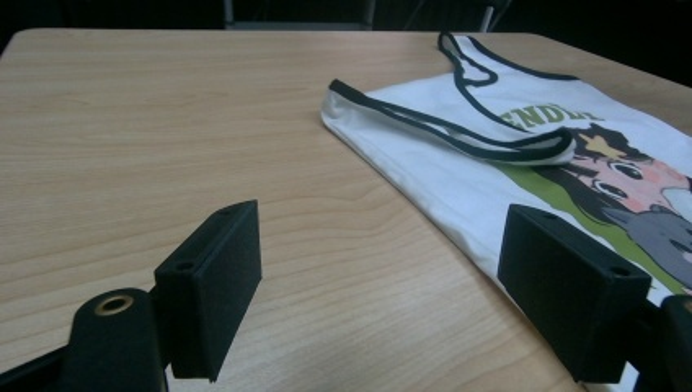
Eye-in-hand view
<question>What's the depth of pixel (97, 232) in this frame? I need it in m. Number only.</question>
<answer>0.163</answer>
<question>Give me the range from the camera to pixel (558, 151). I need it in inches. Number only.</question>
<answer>9.3</answer>
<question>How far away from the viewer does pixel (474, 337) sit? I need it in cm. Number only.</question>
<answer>14.4</answer>
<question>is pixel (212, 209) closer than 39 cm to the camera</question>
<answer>yes</answer>
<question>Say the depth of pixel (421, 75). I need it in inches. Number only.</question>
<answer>15.7</answer>
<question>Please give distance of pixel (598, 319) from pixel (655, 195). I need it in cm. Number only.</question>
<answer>25.1</answer>
